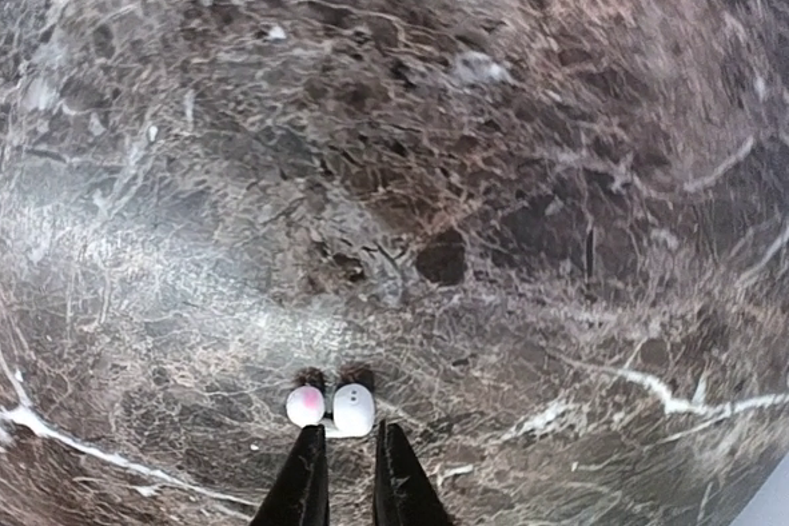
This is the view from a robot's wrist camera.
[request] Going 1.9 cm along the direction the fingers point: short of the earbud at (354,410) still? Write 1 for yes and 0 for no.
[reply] 1
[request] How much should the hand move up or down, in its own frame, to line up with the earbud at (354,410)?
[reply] down: 2.4 cm
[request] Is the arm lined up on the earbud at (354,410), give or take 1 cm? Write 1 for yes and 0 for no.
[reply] 0
